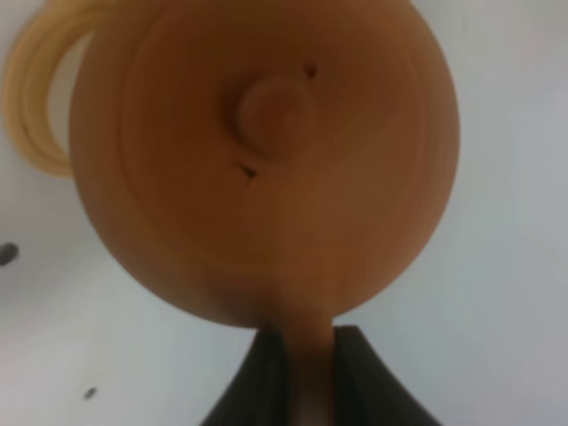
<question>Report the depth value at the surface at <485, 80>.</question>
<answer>43.7 cm</answer>
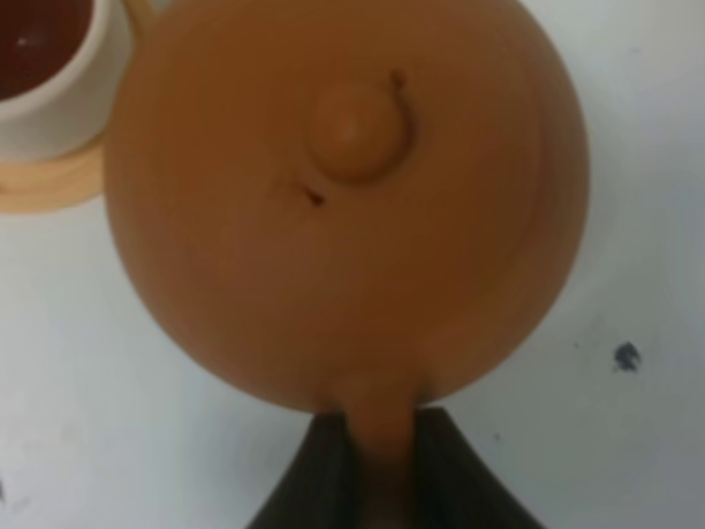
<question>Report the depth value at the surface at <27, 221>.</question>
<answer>17.4 cm</answer>
